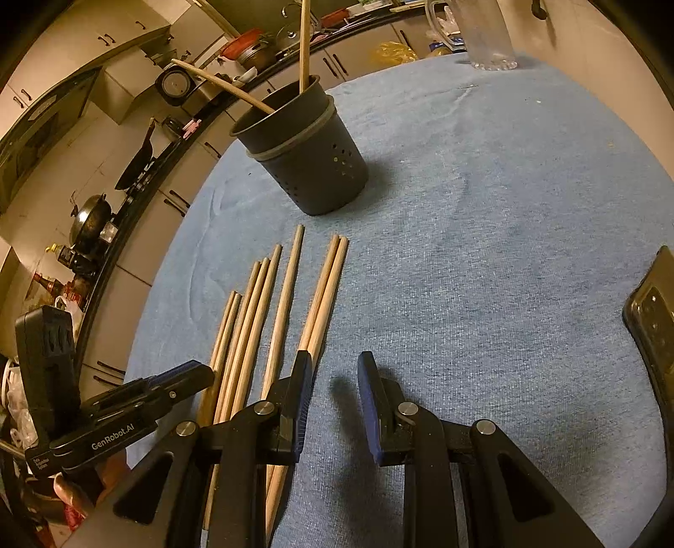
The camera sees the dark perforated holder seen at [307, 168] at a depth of 6.8 in.
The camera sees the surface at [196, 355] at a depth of 8.6 in.
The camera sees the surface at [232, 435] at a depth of 2.4 in.
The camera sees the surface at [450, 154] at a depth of 6.9 in.
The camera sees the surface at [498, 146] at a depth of 6.1 in.
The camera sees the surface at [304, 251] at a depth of 8.1 in.
